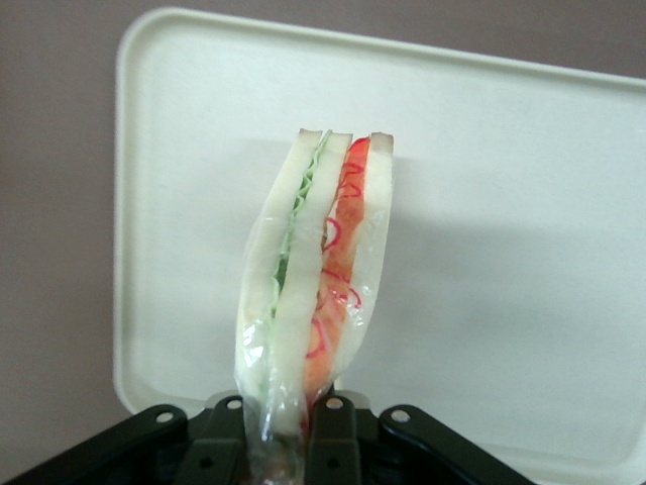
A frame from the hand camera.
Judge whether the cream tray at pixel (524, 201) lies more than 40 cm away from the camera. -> No.
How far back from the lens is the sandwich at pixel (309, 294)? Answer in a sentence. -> It's roughly 11.9 cm from the lens.
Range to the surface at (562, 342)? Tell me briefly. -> Somewhere near 26.0 cm.
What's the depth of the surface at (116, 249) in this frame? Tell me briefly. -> 25.3 cm from the camera.
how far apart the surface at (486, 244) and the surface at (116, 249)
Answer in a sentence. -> My estimate is 23.5 cm.
